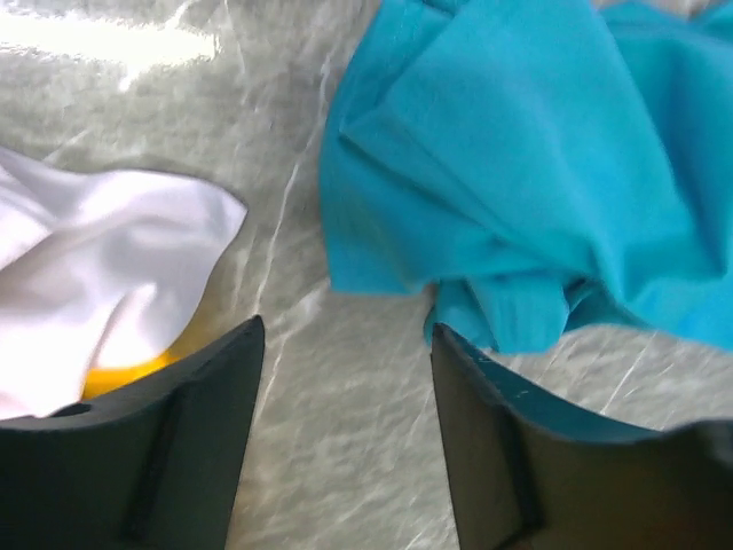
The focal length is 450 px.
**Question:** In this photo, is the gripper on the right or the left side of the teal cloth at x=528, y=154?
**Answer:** left

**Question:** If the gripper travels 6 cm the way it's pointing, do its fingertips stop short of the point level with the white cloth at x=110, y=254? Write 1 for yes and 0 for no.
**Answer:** 0

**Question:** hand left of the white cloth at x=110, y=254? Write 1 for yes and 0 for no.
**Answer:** 0

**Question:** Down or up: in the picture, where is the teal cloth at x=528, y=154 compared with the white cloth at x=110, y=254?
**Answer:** up

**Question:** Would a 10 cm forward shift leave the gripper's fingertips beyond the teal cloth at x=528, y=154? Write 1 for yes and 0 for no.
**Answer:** 1

